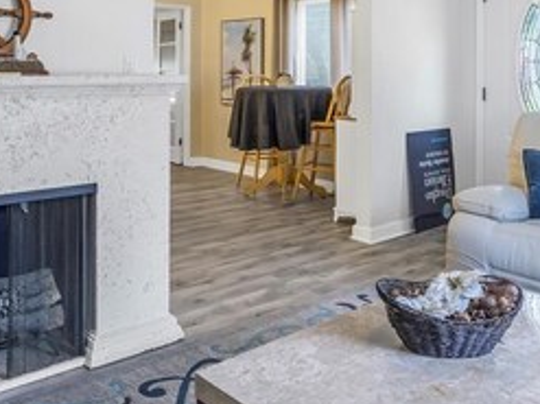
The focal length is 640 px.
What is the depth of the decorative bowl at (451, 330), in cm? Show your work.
Edges: (376, 295), (521, 290)
Real size ≈ 37.2 cm
Size in the image = sqrt((521 - 376)^2 + (295 - 290)^2) = 145 px
Distance = focal length * real size / size in the image = 640 * 37.2 / 145 = 164.2 cm
